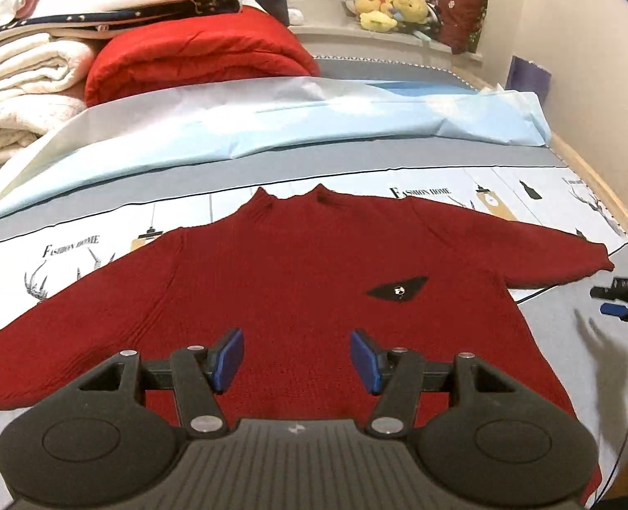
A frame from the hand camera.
Input: Depth of the sweater at <292, 273> from the viewer?
Output: I'd estimate 36.9 centimeters.
Input: Depth of the bed at <555, 315> from the viewer?
Output: I'd estimate 36.2 centimeters.
Input: Depth of the spot at pixel <275, 305> from the viewer?
Output: I'd estimate 33.9 centimeters.
Input: Depth of the spot at pixel <40, 342> from the viewer?
Output: I'd estimate 26.1 centimeters.
Input: Depth of the spot at pixel <42, 298> from the viewer?
Output: I'd estimate 31.4 centimeters.
Input: Depth of the spot at pixel <137, 168> from the viewer?
Output: I'd estimate 50.1 centimeters.
Input: Check which of the spot at pixel <379, 91> and the spot at pixel <73, 176> is farther from the camera.
Output: The spot at pixel <379, 91> is farther.
